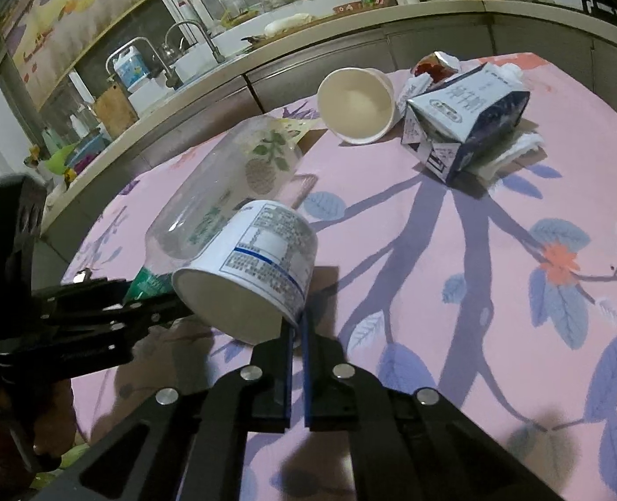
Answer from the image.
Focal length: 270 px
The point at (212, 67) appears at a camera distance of 84.8 centimeters.
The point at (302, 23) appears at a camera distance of 70.2 centimeters.
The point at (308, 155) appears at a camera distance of 28.3 centimeters.
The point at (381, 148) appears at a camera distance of 23.7 centimeters.
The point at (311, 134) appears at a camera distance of 31.9 centimeters.
